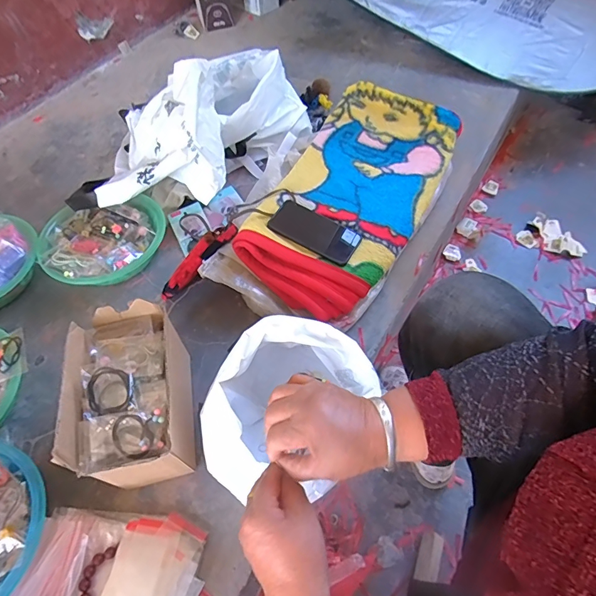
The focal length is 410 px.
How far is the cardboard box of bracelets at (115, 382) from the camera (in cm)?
58.5
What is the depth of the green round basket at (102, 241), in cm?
81.9
